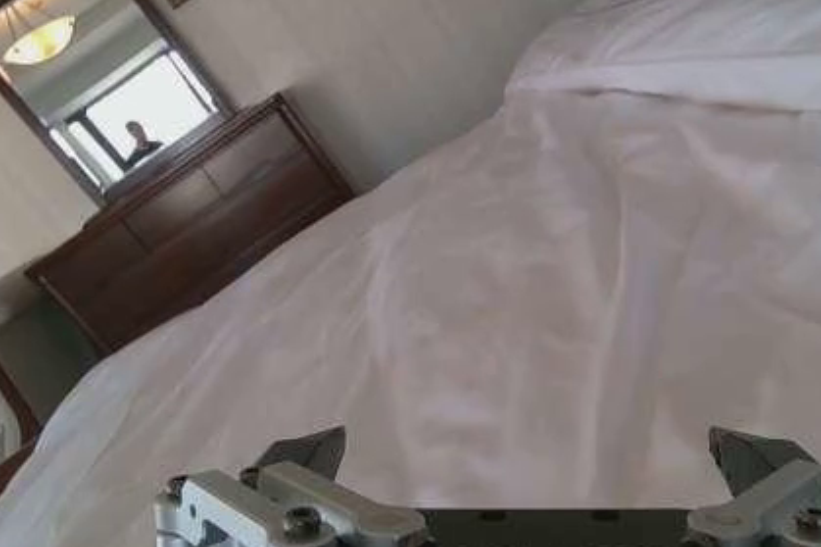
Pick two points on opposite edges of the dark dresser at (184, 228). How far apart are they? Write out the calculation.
Real span: about 113.4 cm
Edge pixels: (68, 311), (313, 139)
Apparent span = sqrt((313 - 68)^2 + (311 - 139)^2) = 299 px
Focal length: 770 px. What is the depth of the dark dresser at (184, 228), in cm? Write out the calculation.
Distance from the camera = focal length * real span / apparent span = 770 * 113.4 / 299 = 292.0 cm
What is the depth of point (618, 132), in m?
0.820
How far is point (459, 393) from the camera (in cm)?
54.3
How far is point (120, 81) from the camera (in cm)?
313.7
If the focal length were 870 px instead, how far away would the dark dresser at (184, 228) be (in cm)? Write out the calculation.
Distance from the camera = focal length * real span / apparent span = 870 * 113.4 / 299 = 330.0 cm
